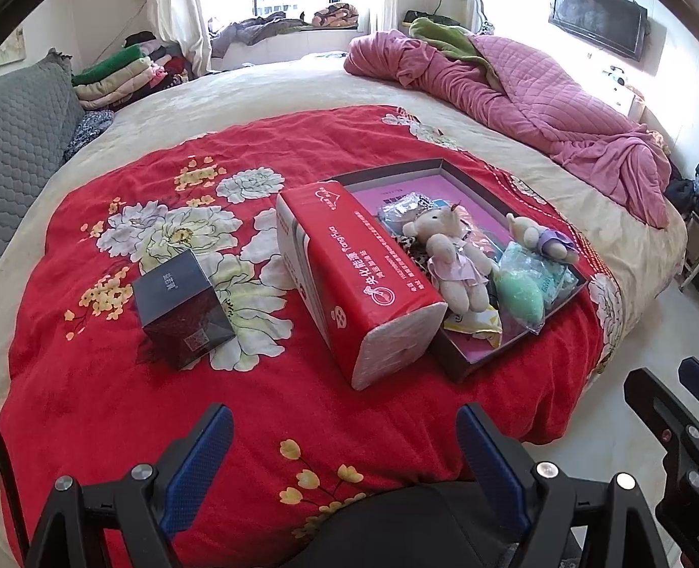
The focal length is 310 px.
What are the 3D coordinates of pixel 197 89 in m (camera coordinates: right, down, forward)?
(-0.681, -0.917, 1.098)

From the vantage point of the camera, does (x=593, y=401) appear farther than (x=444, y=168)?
Yes

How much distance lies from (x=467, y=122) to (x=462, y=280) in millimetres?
734

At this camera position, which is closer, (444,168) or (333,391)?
(333,391)

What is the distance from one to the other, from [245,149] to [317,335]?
1.455ft

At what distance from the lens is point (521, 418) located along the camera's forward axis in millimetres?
237

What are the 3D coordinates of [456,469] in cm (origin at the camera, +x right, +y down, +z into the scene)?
(9.7, 16.2, 22.8)

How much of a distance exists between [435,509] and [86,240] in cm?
61.9

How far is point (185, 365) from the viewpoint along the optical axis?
26.6 cm

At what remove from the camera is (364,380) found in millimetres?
241

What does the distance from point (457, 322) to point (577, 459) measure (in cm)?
77.5

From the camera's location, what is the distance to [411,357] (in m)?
0.260

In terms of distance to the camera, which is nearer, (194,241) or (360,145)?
(194,241)

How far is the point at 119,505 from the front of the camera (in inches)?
1.81

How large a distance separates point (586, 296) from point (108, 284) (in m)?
0.624

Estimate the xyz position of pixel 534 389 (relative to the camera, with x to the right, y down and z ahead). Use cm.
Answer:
(17.8, 9.6, 24.7)

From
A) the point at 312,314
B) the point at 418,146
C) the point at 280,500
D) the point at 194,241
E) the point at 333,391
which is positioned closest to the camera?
the point at 280,500

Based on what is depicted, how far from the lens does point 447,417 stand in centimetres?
23.4

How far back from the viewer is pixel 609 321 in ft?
1.061

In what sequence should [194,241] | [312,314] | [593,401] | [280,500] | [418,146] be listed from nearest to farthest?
[280,500], [312,314], [194,241], [418,146], [593,401]

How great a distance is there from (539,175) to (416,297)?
55.2cm

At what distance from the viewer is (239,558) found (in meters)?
0.167

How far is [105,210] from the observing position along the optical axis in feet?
1.443
